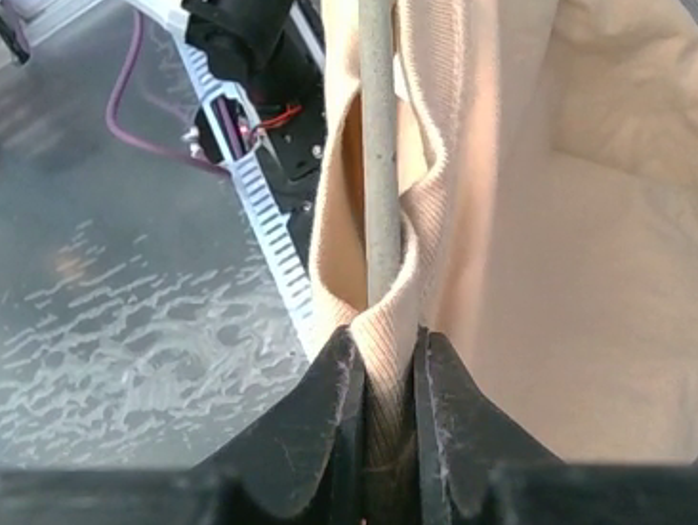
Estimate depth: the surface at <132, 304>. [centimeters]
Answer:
approximately 68 centimeters
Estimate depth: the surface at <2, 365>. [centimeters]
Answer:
approximately 71 centimeters
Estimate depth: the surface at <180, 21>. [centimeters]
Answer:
approximately 57 centimeters
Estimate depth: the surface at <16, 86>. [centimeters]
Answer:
approximately 85 centimeters
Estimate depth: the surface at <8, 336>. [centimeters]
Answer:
approximately 72 centimeters
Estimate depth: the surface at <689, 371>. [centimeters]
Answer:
approximately 43 centimeters
